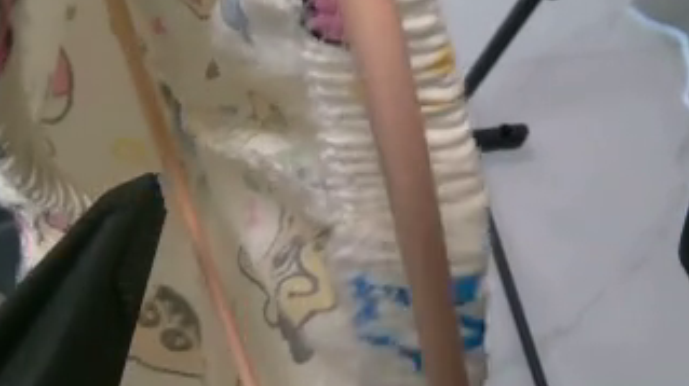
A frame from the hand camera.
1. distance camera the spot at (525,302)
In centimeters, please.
115.7 centimeters from the camera.
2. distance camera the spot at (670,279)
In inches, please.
The spot at (670,279) sits about 48.4 inches away.
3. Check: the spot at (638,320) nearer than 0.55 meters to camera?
no
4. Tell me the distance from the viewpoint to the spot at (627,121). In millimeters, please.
That's 1344 millimeters.
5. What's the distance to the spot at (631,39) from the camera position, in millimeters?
Close to 1422 millimeters.
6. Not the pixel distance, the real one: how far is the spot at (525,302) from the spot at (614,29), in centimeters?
Estimated: 63.8 centimeters.
